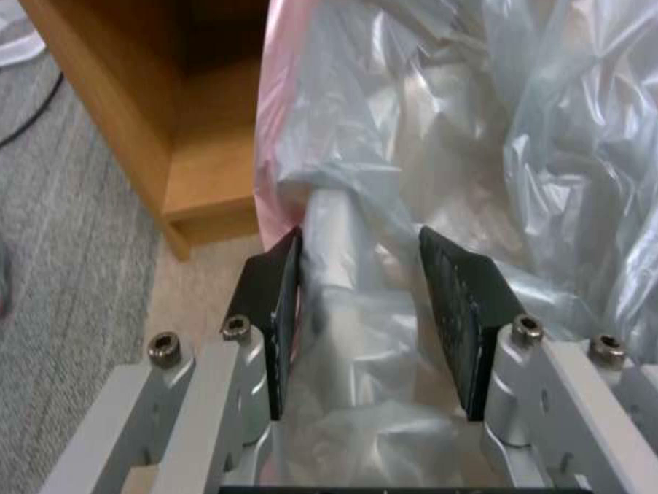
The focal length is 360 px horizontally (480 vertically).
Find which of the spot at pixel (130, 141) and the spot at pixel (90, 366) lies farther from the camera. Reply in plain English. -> My answer is the spot at pixel (90, 366).
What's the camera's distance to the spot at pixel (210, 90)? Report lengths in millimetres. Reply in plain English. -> 477 mm from the camera.
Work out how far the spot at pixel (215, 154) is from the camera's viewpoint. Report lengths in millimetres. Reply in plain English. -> Maybe 425 mm.
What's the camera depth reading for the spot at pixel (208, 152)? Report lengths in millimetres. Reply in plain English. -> Somewhere near 427 mm.
